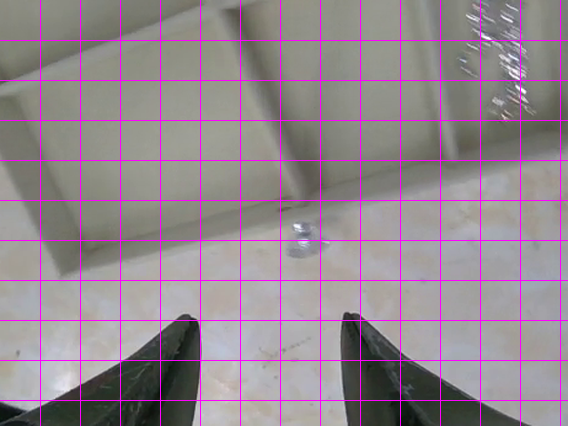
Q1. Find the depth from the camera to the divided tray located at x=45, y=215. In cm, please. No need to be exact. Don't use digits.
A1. Twenty-six centimetres

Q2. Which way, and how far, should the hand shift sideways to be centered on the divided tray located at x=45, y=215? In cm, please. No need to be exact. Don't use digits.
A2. Left: eleven centimetres

